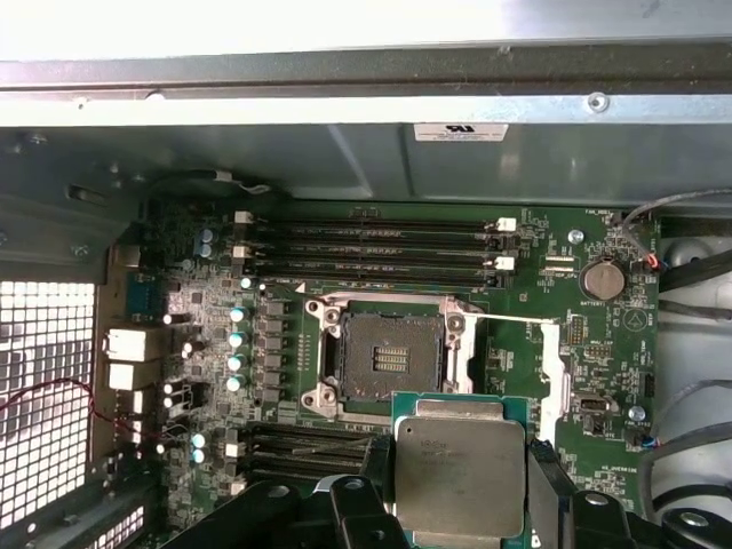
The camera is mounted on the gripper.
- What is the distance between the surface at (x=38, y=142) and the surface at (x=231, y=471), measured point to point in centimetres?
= 18.6
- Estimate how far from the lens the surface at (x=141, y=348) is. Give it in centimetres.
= 25.3
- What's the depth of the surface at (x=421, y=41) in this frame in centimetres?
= 27.7
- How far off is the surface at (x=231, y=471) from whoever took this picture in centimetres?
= 25.2
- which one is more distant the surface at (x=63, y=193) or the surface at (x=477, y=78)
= surface at (x=63, y=193)
